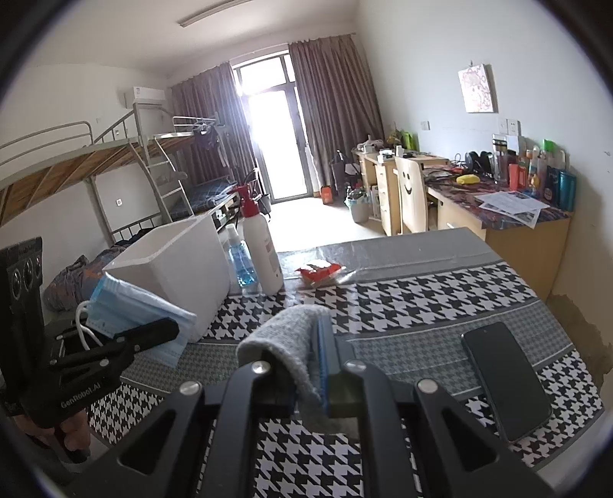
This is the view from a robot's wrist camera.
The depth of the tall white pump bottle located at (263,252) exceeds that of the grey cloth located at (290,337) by 0.30 m.
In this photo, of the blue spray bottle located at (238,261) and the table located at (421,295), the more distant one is the blue spray bottle.
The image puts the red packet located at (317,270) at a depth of 0.42 m.
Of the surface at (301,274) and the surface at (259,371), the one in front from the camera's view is the surface at (259,371).
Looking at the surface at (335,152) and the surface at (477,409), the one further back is the surface at (335,152).
